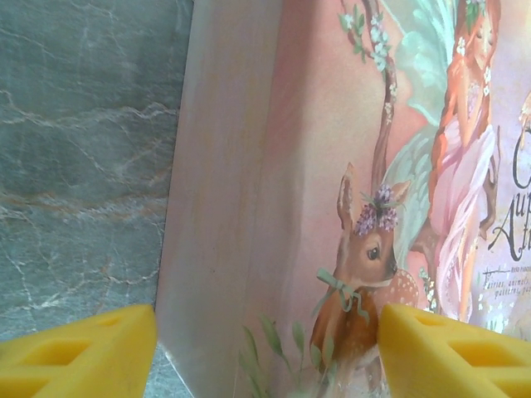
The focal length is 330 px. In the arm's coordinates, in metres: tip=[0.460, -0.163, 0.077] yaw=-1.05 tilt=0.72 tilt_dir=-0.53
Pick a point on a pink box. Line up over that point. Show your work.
Pink box: pixel (353, 147)
Going straight down, the gripper lands at: (265, 320)
Offset right in the image ≈ 0.013 m
Offset up in the image ≈ 0.048 m
Image right, in the arm's axes = (cos(yaw), sin(yaw)) = (cos(-1.05), sin(-1.05)) = (0.498, -0.867)
Image up, in the arm's axes = (-sin(yaw), cos(yaw)) = (0.867, 0.498)
Move = offset right * image right + offset up * image up = 0.013 * (0.498, -0.867) + 0.048 * (0.867, 0.498) = (0.048, 0.013) m
Target = tip + move = (0.460, -0.163) + (0.048, 0.013) = (0.508, -0.150) m
Length of the move = sqrt(0.048^2 + 0.013^2) = 0.050 m
Lined up already (within 0.02 m)? 0.050 >= 0.02, so no
